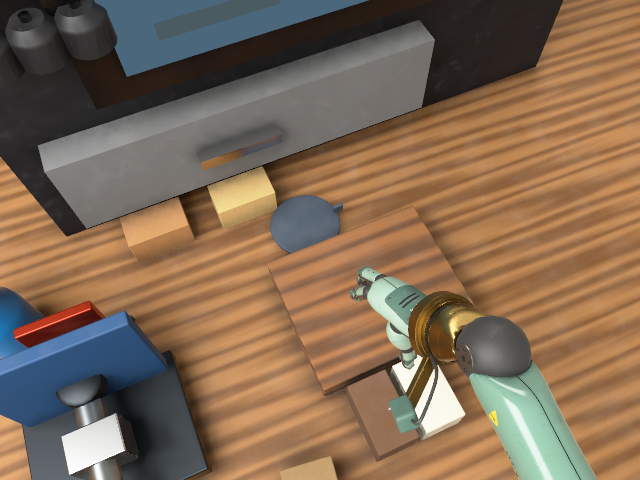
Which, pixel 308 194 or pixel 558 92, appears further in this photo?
pixel 558 92

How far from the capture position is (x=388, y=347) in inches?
32.27

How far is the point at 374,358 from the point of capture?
31.98 inches

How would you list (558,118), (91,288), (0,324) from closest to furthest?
(0,324)
(91,288)
(558,118)

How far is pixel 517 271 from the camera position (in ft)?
3.03

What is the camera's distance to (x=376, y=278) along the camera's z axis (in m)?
0.58

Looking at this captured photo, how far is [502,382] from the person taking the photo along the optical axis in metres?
0.41

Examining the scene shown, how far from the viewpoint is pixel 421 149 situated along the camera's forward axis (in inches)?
41.26

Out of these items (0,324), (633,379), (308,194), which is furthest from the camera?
(308,194)

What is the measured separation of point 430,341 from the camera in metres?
0.48

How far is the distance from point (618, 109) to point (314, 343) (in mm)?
750

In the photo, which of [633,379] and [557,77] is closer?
[633,379]

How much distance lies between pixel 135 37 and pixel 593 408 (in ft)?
2.57

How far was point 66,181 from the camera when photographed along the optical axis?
0.80 metres

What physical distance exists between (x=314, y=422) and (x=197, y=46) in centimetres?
53.0

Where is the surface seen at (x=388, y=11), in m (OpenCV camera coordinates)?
(0.094, -0.314, 0.780)

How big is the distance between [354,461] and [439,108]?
2.185ft

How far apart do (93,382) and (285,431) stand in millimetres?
269

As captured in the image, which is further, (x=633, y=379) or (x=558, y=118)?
(x=558, y=118)

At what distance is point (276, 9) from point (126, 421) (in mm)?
558

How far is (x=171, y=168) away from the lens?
2.836 ft

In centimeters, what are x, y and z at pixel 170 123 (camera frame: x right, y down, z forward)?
(-21.1, -16.5, 80.3)

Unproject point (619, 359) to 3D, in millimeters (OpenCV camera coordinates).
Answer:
(448, 179, 848)
